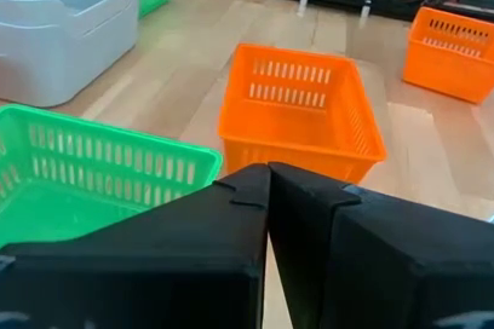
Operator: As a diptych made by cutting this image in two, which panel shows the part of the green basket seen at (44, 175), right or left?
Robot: left
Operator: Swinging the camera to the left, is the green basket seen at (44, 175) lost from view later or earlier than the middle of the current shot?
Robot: later
